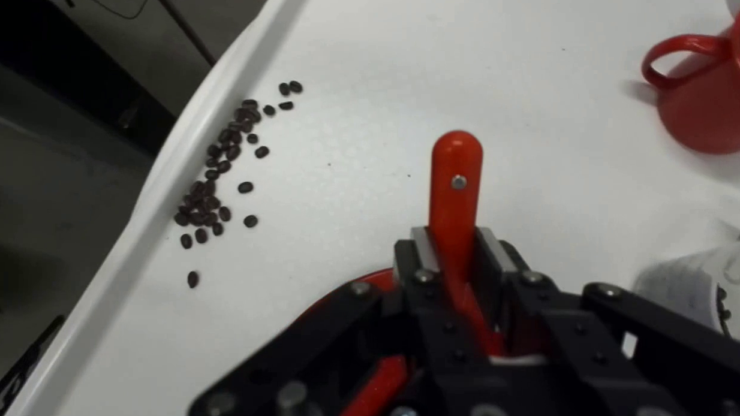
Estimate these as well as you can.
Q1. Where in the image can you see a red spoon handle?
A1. column 456, row 196

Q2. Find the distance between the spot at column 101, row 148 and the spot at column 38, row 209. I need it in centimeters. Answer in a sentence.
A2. As the crow flies, the spot at column 101, row 148 to the spot at column 38, row 209 is 26.9 cm.

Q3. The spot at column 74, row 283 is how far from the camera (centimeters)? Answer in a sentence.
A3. The spot at column 74, row 283 appears at a camera distance of 108.1 cm.

